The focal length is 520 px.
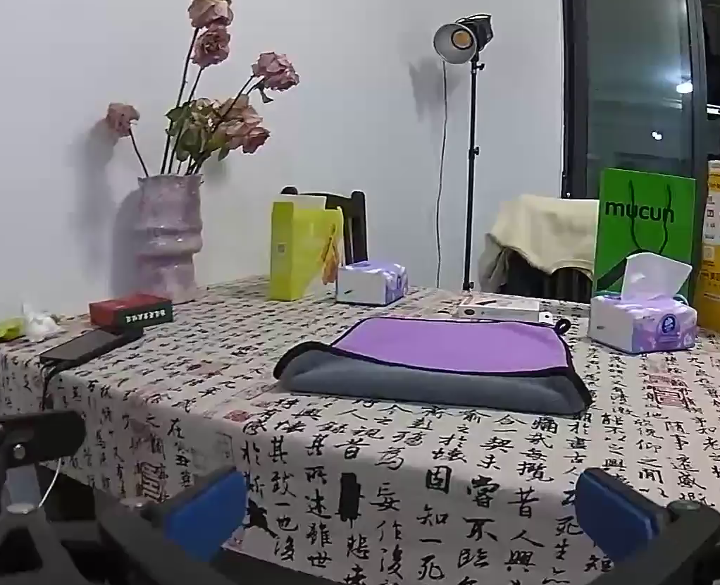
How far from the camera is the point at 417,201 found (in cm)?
222.6

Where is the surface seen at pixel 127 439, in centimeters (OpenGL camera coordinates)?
(-24.6, -14.6, -49.3)

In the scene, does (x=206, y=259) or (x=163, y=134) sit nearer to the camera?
(x=163, y=134)

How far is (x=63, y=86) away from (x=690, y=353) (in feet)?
3.681

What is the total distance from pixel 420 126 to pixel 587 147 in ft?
2.655

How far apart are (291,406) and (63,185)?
67.0 centimetres

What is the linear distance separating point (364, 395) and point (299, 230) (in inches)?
21.75

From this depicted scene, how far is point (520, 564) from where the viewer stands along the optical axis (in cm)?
31.8

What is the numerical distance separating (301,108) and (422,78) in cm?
95.7

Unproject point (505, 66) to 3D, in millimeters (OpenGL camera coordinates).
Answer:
(658, 1086, -2251)

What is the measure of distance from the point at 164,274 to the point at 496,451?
0.759 metres

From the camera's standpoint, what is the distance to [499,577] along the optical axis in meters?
0.324

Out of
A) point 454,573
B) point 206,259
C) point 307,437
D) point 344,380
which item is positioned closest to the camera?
point 454,573

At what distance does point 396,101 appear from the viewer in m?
2.024

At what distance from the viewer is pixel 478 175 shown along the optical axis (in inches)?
89.52

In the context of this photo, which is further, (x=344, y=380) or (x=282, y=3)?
(x=282, y=3)

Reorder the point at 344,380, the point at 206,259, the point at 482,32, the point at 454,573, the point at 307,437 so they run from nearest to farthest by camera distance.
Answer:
the point at 454,573, the point at 307,437, the point at 344,380, the point at 206,259, the point at 482,32

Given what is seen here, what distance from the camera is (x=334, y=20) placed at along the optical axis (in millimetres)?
1559

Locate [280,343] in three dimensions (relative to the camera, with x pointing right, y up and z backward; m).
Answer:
(-0.103, -0.065, -0.672)

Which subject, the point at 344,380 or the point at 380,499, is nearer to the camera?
the point at 380,499

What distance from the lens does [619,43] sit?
6.928ft

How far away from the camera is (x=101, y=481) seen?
20.83 inches

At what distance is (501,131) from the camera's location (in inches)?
89.46
